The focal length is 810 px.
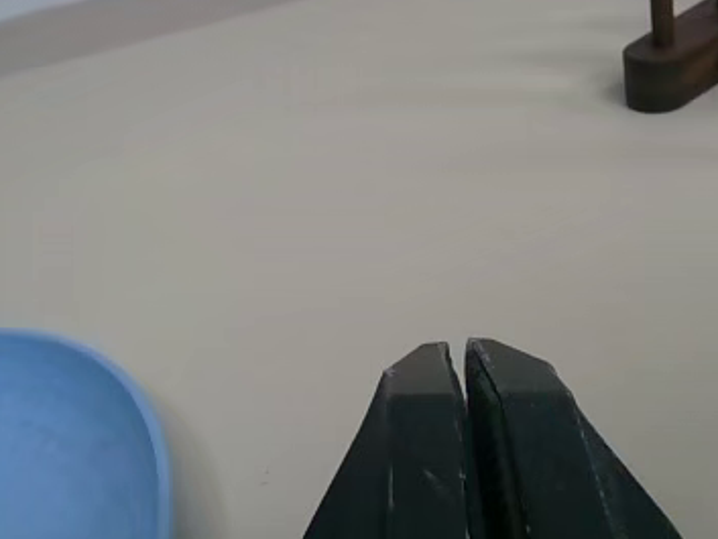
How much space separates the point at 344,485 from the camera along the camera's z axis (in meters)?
0.072

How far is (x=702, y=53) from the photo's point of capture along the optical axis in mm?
269

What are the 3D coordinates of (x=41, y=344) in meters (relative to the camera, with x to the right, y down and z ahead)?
(-0.085, 0.020, 0.215)

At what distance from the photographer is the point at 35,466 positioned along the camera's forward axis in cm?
19.4

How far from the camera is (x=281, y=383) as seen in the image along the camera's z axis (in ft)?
0.679

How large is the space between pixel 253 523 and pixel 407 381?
3.93 inches

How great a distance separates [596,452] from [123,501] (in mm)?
131

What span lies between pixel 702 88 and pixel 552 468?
0.246m

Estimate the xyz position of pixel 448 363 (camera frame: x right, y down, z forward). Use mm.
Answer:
(10, 11, 91)

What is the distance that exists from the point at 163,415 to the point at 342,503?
14.9 cm

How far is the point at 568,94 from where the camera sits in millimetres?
312

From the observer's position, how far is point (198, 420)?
203 millimetres

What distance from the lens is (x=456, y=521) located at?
0.213ft

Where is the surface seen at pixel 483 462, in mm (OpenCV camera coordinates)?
(12, 19, 75)

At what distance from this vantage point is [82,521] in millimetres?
176

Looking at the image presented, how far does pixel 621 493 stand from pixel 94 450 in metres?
0.151

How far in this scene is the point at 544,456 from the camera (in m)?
0.070
